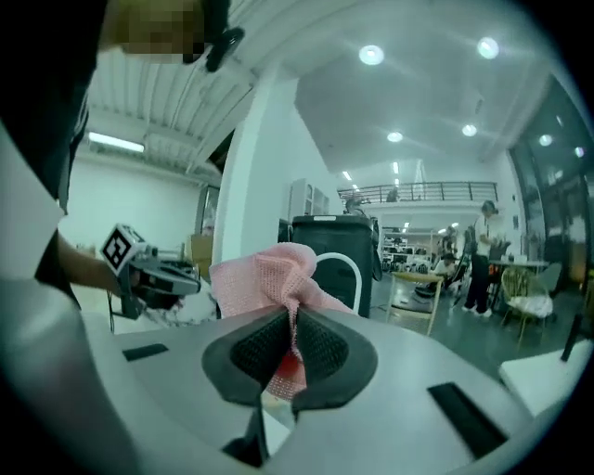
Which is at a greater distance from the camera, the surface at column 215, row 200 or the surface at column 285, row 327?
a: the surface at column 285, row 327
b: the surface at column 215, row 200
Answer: b
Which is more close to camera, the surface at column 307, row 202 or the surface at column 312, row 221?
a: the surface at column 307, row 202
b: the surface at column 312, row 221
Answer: b
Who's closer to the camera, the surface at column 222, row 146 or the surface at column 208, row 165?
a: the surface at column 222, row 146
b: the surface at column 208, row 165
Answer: a
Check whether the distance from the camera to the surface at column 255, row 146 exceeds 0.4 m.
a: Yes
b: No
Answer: a
